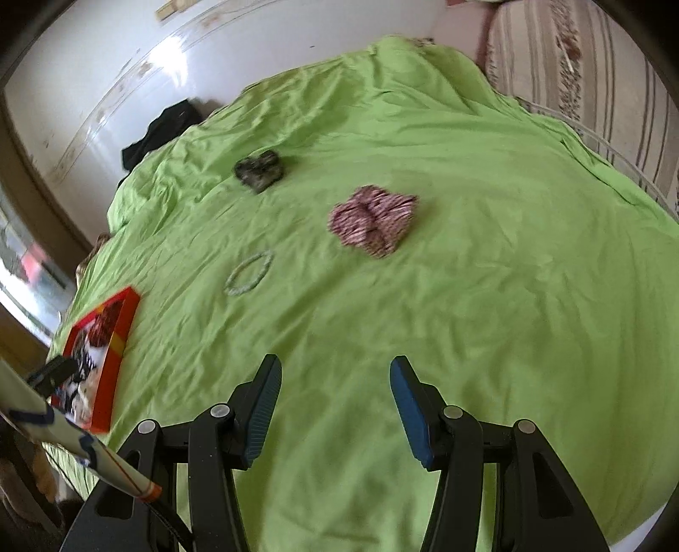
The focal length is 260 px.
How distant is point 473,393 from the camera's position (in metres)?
0.137

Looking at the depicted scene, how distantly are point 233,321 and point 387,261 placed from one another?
0.544 feet

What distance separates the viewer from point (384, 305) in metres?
0.207

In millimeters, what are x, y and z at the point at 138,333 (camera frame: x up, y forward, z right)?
(-61, 308, -297)

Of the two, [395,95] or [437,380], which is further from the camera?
[395,95]

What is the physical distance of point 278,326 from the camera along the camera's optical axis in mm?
231

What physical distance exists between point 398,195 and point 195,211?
1.512 ft

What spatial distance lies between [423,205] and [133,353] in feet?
1.409

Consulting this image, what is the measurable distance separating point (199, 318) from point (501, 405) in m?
0.305

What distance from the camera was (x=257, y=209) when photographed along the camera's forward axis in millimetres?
392

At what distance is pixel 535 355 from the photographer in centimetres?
13.3

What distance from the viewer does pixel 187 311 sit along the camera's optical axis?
0.957 ft

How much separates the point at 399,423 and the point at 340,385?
5.1 centimetres

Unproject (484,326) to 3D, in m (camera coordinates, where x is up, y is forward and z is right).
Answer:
(-0.024, 0.163, 0.107)

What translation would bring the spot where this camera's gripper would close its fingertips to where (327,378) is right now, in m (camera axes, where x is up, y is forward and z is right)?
(-0.026, 0.054, -0.006)

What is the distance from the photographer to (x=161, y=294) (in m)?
0.346

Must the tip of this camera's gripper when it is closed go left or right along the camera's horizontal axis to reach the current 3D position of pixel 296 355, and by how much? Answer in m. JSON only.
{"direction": "left", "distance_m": 0.033}

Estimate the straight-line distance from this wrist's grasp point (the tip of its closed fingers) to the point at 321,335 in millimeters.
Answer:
81

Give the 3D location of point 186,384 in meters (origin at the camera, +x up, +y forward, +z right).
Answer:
(-0.092, 0.222, -0.151)

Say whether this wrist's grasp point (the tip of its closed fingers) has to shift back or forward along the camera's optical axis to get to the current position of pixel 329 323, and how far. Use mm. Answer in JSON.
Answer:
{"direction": "forward", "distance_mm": 86}

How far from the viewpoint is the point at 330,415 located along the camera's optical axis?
0.162 meters

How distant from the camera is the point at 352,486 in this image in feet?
0.404

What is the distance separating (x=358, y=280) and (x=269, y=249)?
136 millimetres

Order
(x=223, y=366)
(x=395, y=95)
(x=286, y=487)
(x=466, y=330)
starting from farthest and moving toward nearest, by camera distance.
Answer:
(x=395, y=95), (x=223, y=366), (x=466, y=330), (x=286, y=487)

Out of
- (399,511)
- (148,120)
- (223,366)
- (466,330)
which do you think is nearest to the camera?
(399,511)

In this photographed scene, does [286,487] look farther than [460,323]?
No

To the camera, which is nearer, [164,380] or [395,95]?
[164,380]
